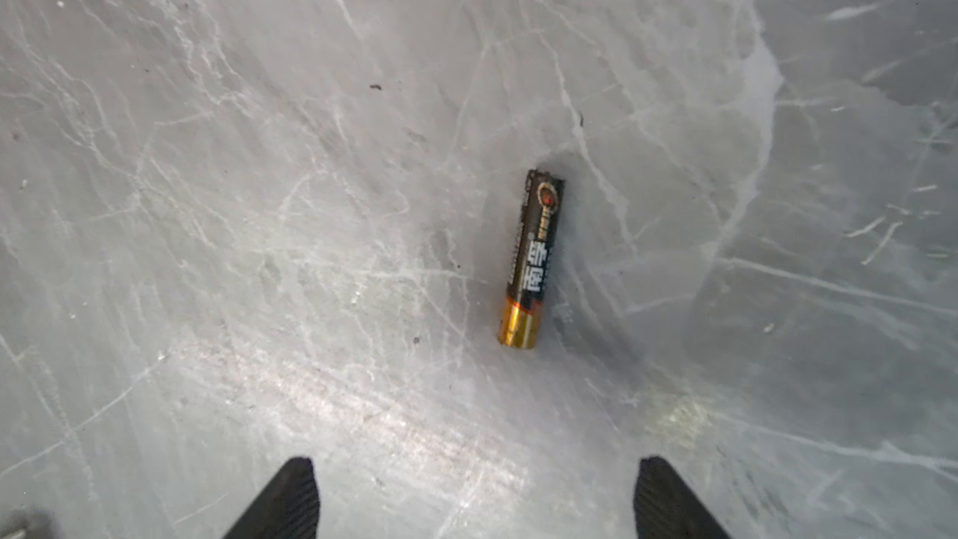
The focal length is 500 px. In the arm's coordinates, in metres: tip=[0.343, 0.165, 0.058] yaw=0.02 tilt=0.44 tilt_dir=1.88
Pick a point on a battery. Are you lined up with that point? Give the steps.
Battery: at (543, 186)
Going straight down, the gripper lands at: (501, 380)
Error right in the image ≈ 0.012 m
Error up in the image ≈ 0.051 m
Image right, in the arm's axes = (cos(yaw), sin(yaw)) = (cos(0.02), sin(0.02)) = (1.000, 0.020)
Image up, in the arm's axes = (-sin(yaw), cos(yaw)) = (-0.020, 1.000)
Move = error right · image right + error up · image up = 0.012 · (1.000, 0.020) + 0.051 · (-0.020, 1.000) = (0.011, 0.051) m
New position = tip + move = (0.343, 0.165) + (0.011, 0.051) = (0.354, 0.216) m
Length of the move = √(0.011² + 0.051²) = 0.052 m
Lined up (within 0.02 m)? 0.052 ≥ 0.02, so no
